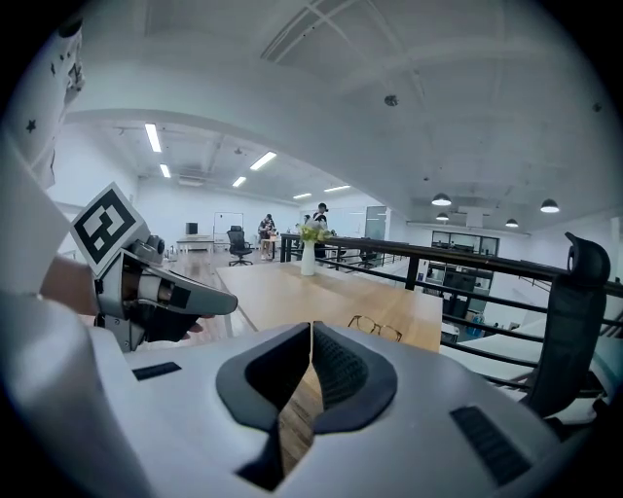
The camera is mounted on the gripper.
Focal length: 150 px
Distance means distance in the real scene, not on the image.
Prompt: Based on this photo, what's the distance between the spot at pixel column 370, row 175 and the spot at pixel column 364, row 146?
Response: about 70.4 centimetres

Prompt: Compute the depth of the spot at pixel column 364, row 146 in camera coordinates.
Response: about 258.4 centimetres

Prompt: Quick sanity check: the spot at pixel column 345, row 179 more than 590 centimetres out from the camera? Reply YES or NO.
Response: NO

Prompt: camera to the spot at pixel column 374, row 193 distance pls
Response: about 345.2 centimetres

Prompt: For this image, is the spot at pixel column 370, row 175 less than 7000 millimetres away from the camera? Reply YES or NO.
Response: YES

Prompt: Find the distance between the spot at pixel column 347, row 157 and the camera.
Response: about 248.6 centimetres

